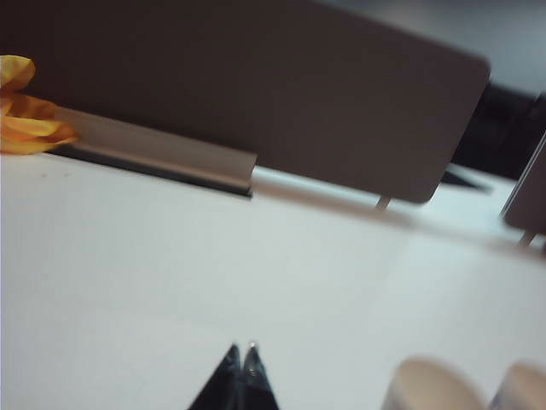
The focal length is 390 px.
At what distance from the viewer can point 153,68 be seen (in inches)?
27.58

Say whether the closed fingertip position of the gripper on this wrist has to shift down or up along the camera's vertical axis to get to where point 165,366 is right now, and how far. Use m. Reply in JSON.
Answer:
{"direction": "down", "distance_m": 0.095}

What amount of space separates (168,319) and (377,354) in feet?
0.726

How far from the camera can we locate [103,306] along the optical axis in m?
0.362

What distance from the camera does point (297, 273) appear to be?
0.514 m

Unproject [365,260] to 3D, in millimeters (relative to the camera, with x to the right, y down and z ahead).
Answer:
(135, 85, 612)

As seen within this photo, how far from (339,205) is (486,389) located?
45.2 cm

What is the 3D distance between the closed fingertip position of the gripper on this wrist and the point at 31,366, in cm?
26.9

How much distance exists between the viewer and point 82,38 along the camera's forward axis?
26.21 inches

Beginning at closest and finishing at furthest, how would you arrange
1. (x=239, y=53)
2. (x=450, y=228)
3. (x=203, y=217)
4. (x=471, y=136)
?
(x=203, y=217), (x=239, y=53), (x=450, y=228), (x=471, y=136)

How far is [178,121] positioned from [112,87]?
12.8cm

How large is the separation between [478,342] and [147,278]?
41.4 cm

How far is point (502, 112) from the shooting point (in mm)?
2422

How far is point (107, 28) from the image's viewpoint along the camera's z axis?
0.663 metres

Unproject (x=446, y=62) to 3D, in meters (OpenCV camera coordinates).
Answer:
(0.324, -0.279, 0.759)

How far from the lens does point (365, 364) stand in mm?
396

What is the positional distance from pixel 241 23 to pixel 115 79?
9.69 inches

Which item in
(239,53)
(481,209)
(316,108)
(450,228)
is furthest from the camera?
(481,209)

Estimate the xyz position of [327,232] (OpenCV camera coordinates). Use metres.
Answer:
(0.081, 0.046, 0.667)

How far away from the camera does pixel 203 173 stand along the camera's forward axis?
74.9 cm

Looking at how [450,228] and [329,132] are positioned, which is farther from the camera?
[450,228]

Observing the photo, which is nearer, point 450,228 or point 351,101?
point 351,101

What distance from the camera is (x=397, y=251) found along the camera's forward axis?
681 mm

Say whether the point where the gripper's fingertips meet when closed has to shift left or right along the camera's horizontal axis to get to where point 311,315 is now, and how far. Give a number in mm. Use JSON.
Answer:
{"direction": "right", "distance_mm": 45}

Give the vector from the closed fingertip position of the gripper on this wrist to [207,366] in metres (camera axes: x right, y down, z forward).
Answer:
(-0.053, 0.100, 0.239)

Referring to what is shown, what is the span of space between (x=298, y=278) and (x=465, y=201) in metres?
0.868

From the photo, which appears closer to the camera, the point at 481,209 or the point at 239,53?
the point at 239,53
